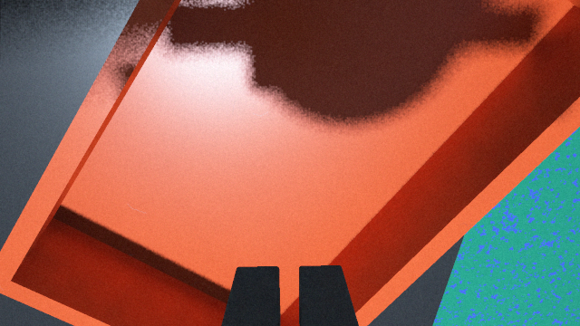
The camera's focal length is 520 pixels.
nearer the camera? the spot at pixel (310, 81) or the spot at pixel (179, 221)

the spot at pixel (310, 81)

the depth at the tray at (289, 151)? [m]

0.184m

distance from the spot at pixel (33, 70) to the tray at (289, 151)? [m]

0.089m

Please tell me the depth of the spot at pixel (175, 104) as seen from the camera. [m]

0.175m

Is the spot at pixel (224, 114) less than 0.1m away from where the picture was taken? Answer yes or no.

no

